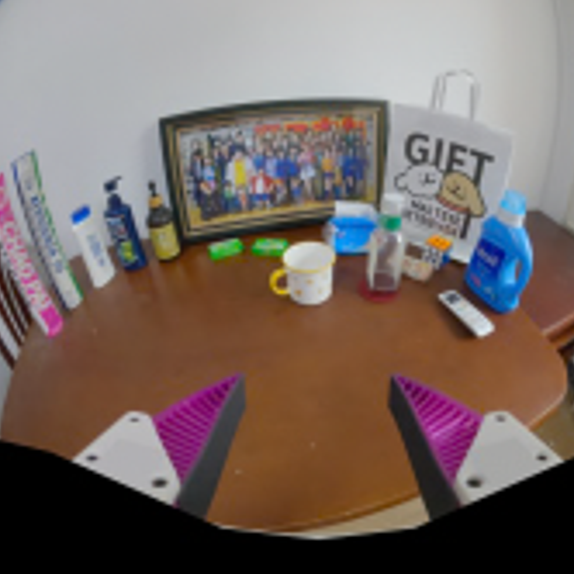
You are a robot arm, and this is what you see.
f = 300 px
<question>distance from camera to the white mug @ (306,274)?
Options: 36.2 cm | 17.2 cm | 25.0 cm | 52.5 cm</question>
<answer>52.5 cm</answer>
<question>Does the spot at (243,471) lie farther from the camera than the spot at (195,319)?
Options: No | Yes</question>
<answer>No</answer>
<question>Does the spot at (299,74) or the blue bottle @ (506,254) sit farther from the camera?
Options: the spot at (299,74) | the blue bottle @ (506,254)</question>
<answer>the spot at (299,74)</answer>
